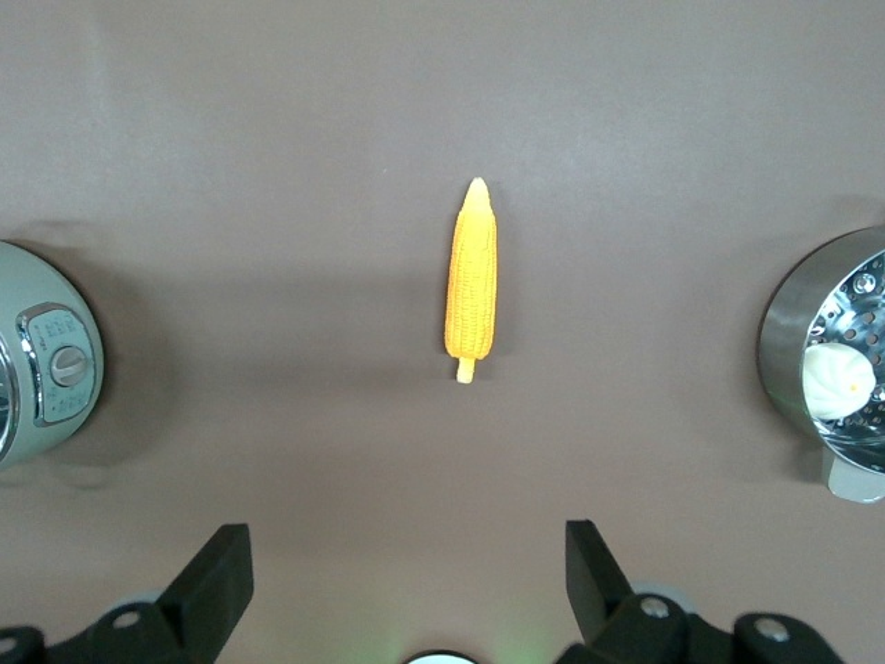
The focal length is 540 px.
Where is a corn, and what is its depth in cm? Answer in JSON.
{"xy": [472, 269], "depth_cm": 52.8}
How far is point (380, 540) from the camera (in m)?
0.648
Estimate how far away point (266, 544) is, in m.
0.661
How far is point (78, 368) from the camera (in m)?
0.551
